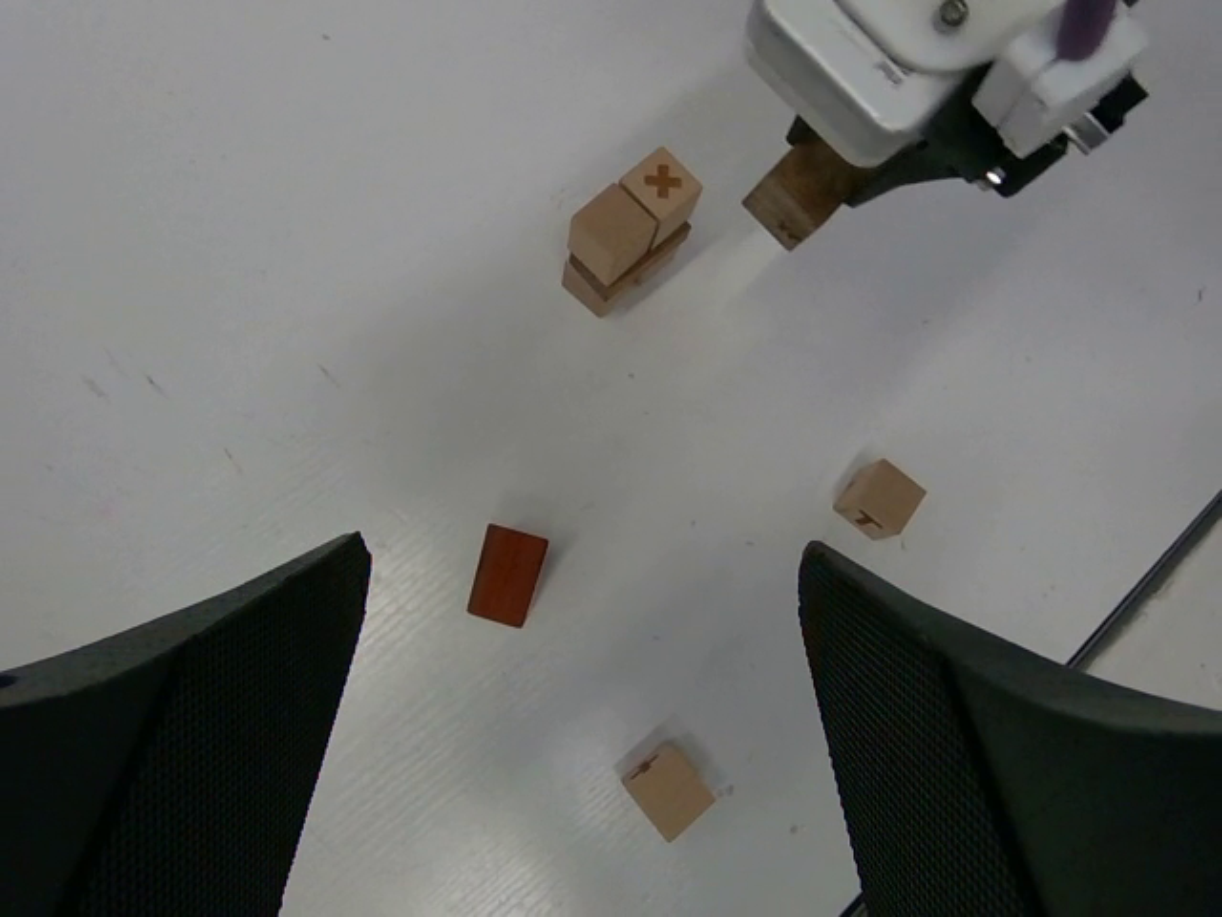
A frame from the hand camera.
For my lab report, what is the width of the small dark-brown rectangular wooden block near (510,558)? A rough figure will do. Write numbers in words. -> Three centimetres.
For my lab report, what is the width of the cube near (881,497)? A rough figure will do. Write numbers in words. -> Four centimetres.
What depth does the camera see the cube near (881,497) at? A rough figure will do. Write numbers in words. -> Thirty-nine centimetres.
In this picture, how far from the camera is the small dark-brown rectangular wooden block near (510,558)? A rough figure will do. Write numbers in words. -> Thirty-six centimetres.
